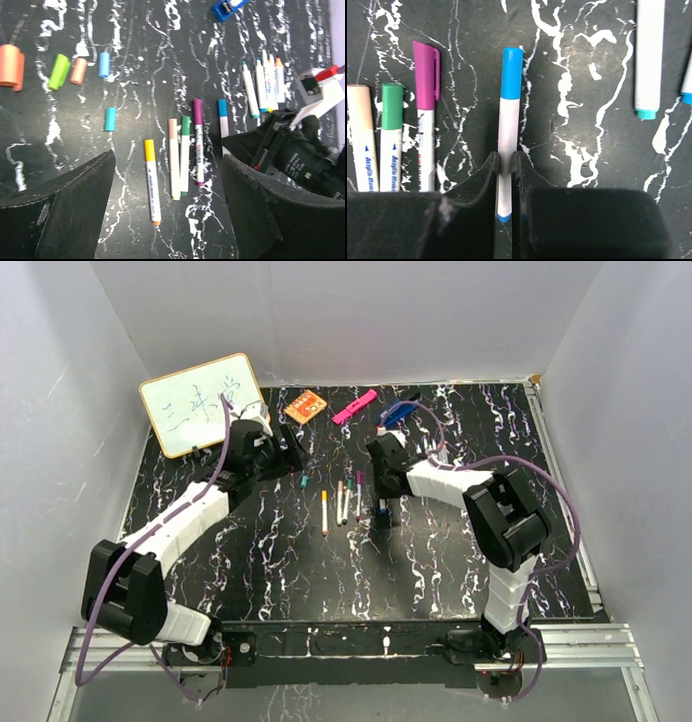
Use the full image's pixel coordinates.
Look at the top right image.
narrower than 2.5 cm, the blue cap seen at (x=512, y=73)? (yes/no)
yes

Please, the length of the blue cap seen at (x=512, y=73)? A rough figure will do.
3 cm

